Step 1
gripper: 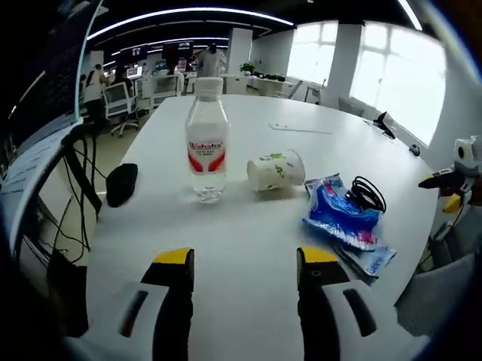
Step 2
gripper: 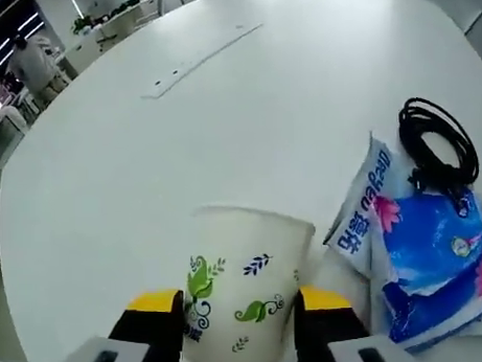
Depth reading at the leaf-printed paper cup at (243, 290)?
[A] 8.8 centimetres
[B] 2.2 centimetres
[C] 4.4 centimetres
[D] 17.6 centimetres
[A] 8.8 centimetres
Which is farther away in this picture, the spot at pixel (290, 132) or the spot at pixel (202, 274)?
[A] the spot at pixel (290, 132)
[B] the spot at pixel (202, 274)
[A] the spot at pixel (290, 132)
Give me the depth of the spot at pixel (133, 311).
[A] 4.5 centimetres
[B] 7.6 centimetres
[B] 7.6 centimetres
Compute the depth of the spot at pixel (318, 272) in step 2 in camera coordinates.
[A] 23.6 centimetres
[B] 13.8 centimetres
[B] 13.8 centimetres
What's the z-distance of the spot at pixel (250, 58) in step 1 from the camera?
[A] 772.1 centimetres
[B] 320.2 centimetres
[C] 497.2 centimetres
[C] 497.2 centimetres
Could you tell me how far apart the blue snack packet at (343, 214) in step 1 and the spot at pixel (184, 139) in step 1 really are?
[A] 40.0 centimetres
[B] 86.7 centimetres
[A] 40.0 centimetres
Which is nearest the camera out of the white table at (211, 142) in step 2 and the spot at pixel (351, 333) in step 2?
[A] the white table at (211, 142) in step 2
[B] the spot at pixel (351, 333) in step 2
[B] the spot at pixel (351, 333) in step 2
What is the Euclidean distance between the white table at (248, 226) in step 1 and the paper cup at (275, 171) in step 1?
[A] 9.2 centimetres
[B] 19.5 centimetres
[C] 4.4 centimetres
[A] 9.2 centimetres
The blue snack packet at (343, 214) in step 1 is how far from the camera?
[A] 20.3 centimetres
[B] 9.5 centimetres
[A] 20.3 centimetres
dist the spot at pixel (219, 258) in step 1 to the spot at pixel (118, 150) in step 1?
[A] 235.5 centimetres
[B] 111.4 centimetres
[A] 235.5 centimetres
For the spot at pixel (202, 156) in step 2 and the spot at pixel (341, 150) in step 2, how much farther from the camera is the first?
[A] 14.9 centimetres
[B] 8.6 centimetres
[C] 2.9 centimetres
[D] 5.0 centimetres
[C] 2.9 centimetres
